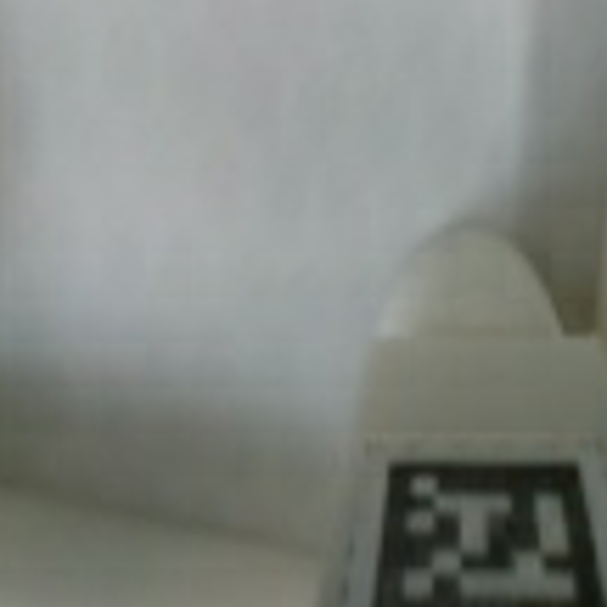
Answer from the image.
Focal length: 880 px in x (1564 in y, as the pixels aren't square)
1. Distance of the surface at <384, 87> from camera < 8 centimetres? Return JSON.
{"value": false}
2. i need the depth for the surface at <576, 418>
[centimeters] Return JSON.
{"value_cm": 8.7}
3. Determine whether the surface at <109, 407> is positioned farther from the camera than the surface at <576, 570>. Return JSON.
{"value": true}
4. What's the distance from my viewpoint to the surface at <261, 19>? [centimeters] Return JSON.
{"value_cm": 13.9}
5. Length of the straight line joining the surface at <255, 401> and the surface at <384, 87>? [centimeters] Return JSON.
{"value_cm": 3.6}
6. Estimate the distance that separates the surface at <576, 418> and the surface at <429, 188>. [centimeters] Return JSON.
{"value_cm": 5.6}
7. For this image, determine the depth of the surface at <429, 188>. [centimeters] Return JSON.
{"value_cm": 14.0}
8. From this vantage point, how far off is the surface at <255, 401>? [centimeters] Return JSON.
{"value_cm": 14.8}
